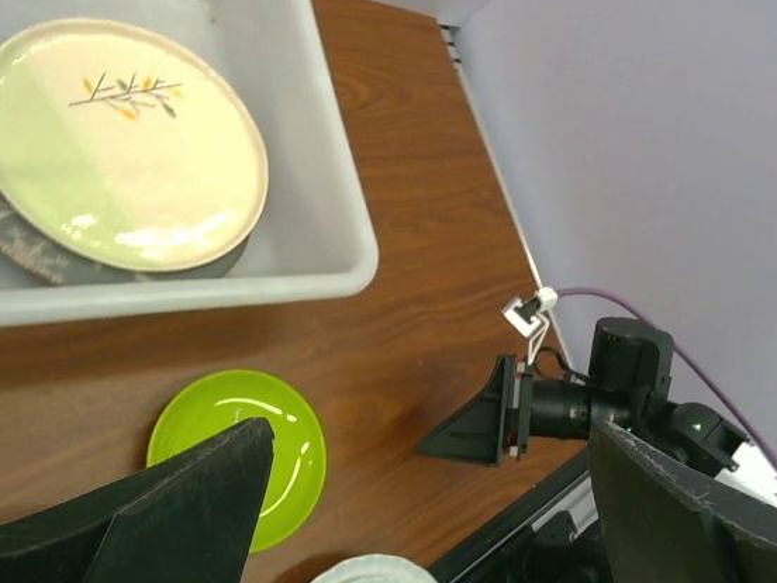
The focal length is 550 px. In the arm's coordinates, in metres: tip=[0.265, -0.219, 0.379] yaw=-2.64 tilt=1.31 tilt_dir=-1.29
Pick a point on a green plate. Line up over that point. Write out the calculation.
Green plate: at (227, 397)
Going straight down, the gripper lands at: (124, 513)
Gap right in the image ≈ 0.056 m
Gap up in the image ≈ 0.097 m
Image right, in the arm's axes = (cos(yaw), sin(yaw)) = (cos(-2.64), sin(-2.64)) = (-0.877, -0.481)
Image up, in the arm's axes = (-sin(yaw), cos(yaw)) = (0.481, -0.877)
Move = gap right × image right + gap up × image up = 0.056 × (-0.877, -0.481) + 0.097 × (0.481, -0.877) = (-0.002, -0.112) m
Target = tip + move = (0.265, -0.219) + (-0.002, -0.112) = (0.263, -0.331) m
Length of the move = √((-0.002)² + (-0.112)²) = 0.112 m
Lined up before moving (within 0.02 m)? 0.112 ≥ 0.02, so no
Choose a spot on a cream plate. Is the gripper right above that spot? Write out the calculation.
Cream plate: at (133, 152)
Going straight down, the gripper lands at: (124, 513)
Gap right in the image ≈ -0.059 m
Gap up in the image ≈ 0.274 m
Image right, in the arm's axes = (cos(yaw), sin(yaw)) = (cos(-2.64), sin(-2.64)) = (-0.877, -0.481)
Image up, in the arm's axes = (-sin(yaw), cos(yaw)) = (0.481, -0.877)
Move = gap right × image right + gap up × image up = -0.059 × (-0.877, -0.481) + 0.274 × (0.481, -0.877) = (0.184, -0.212) m
Target = tip + move = (0.265, -0.219) + (0.184, -0.212) = (0.449, -0.431) m
Length of the move = √(0.184² + (-0.212)²) = 0.281 m
Lined up (within 0.02 m)? 0.281 ≥ 0.02, so no
